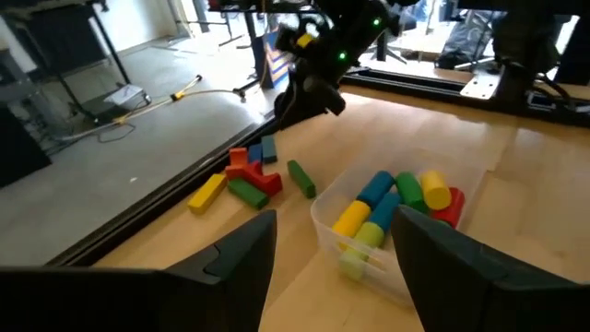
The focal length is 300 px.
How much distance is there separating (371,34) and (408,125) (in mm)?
242

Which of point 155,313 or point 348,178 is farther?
point 348,178

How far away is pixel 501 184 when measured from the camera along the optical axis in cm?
42.9

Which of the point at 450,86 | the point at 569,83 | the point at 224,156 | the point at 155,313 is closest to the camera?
the point at 155,313

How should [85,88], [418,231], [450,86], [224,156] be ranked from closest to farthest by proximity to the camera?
[418,231] < [224,156] < [450,86] < [85,88]

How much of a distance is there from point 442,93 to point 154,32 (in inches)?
187.37

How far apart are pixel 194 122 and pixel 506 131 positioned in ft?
8.24

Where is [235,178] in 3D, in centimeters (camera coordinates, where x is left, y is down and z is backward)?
(10.2, 1.6, -48.9)

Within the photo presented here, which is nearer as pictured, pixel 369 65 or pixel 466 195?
pixel 466 195

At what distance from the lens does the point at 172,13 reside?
168.43 inches

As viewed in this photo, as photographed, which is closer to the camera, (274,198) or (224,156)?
(274,198)

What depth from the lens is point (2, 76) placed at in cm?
231.0

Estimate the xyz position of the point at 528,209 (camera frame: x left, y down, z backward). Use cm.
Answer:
(-30.5, 5.4, -38.9)

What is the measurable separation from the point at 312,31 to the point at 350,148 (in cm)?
22.6

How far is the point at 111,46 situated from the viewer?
10.089ft

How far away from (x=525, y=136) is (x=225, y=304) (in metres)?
0.62

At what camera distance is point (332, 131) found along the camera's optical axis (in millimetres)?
596

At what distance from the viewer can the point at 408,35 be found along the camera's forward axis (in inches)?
116.85

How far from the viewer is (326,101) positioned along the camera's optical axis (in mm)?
370

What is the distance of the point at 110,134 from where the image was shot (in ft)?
8.65

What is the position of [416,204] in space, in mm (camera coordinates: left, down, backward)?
(-151, 45, -379)

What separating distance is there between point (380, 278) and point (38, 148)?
291.2cm

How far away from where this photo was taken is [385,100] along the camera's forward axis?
67.3 cm
